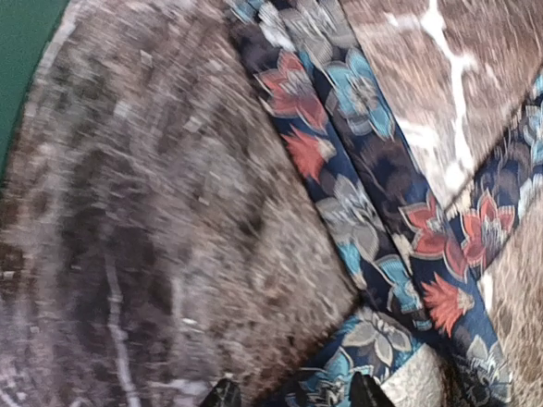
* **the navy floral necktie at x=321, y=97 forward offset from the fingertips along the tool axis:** 75 millimeters.
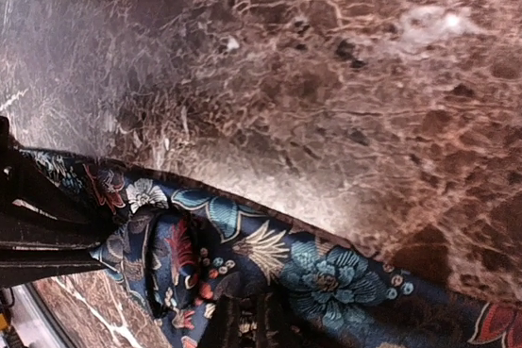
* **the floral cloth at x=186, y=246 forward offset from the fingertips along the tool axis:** 14 millimeters.
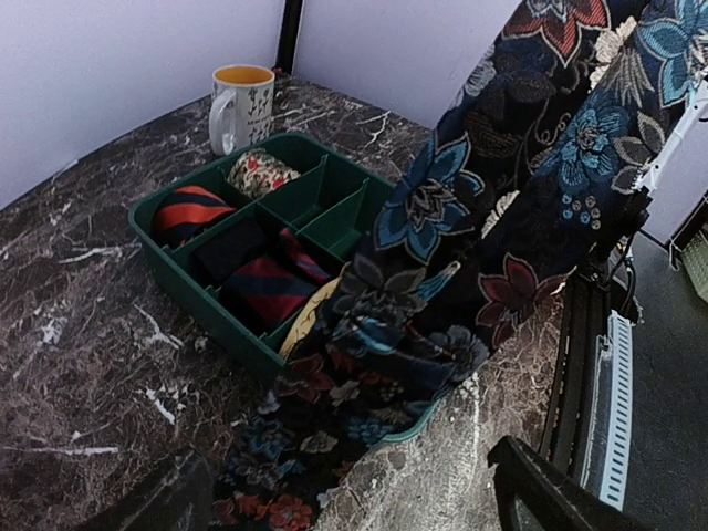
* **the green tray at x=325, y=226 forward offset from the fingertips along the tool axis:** 312 millimeters.
